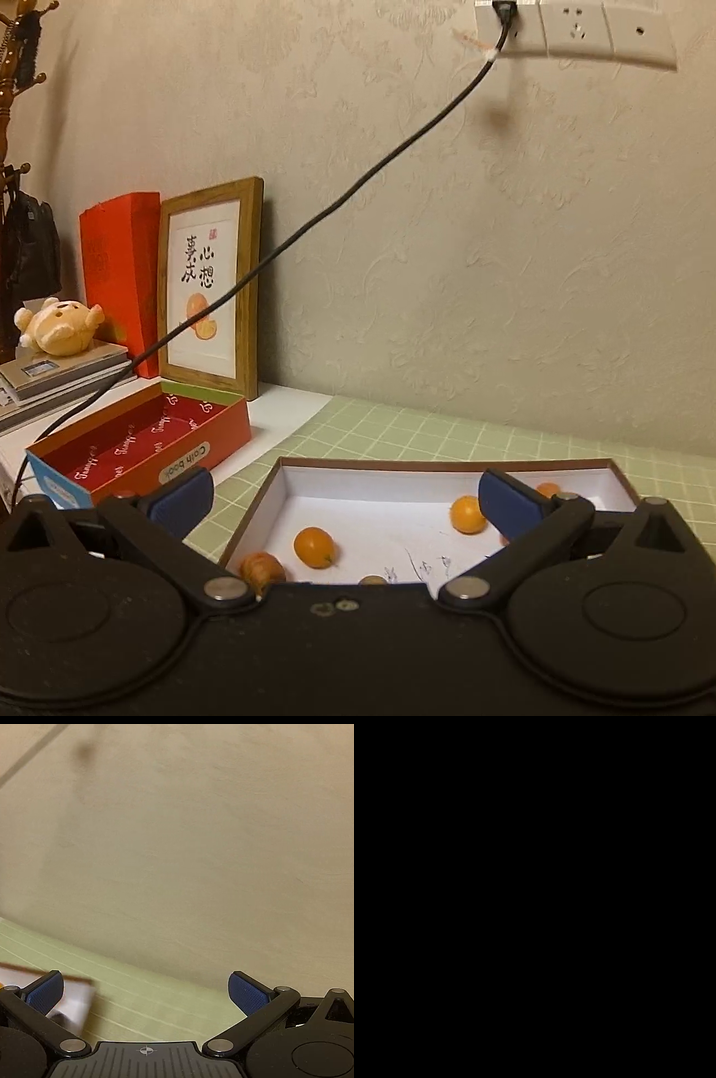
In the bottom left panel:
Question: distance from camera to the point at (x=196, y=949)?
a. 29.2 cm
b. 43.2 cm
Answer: b. 43.2 cm

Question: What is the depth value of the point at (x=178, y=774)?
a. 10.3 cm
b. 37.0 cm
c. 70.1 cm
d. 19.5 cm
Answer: b. 37.0 cm

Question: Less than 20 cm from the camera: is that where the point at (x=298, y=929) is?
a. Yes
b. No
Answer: b. No

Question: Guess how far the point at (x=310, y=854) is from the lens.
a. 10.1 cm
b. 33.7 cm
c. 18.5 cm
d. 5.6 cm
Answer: b. 33.7 cm

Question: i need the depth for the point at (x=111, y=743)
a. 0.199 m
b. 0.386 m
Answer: b. 0.386 m

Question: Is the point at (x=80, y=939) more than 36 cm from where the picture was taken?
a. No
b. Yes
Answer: b. Yes

